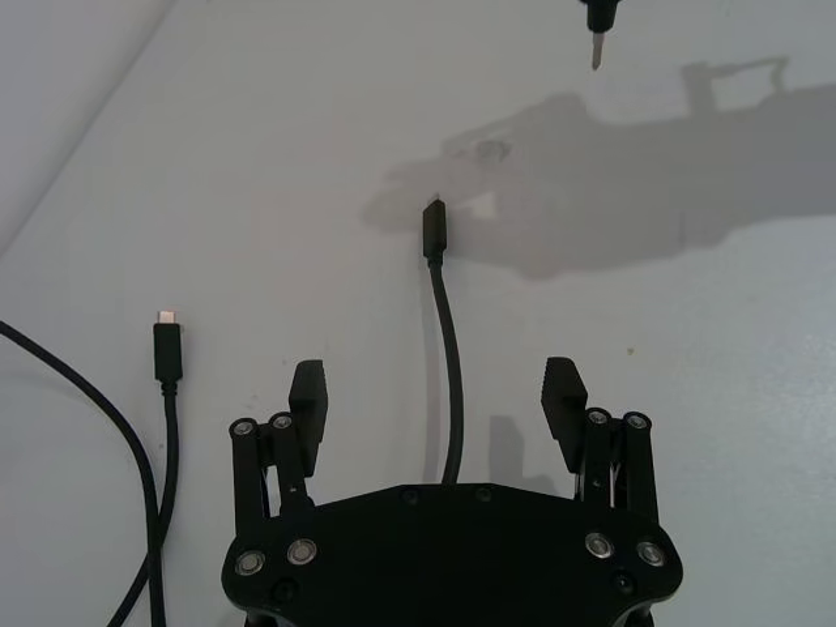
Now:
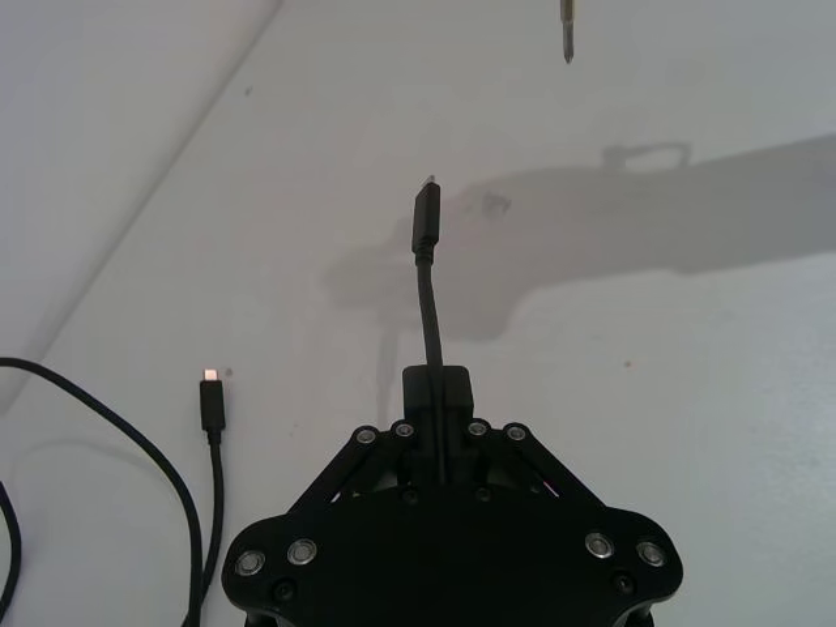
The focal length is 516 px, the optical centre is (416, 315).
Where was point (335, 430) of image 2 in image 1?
hidden
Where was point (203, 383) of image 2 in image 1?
[157, 326]
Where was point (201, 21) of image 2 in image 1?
out of view
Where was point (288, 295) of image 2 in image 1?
[259, 237]
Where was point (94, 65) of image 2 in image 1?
out of view
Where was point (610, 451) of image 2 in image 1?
hidden
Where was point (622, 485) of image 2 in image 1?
hidden
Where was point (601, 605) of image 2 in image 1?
on the gripper
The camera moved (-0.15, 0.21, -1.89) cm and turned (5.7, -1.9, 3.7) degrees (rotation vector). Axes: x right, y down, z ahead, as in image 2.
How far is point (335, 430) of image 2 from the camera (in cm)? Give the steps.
Same point in image 1: hidden, so can't triangulate
Depth ≈ 22.8 cm
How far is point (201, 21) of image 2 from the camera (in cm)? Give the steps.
Same point in image 1: out of view, so can't triangulate
Depth ≈ 39.0 cm
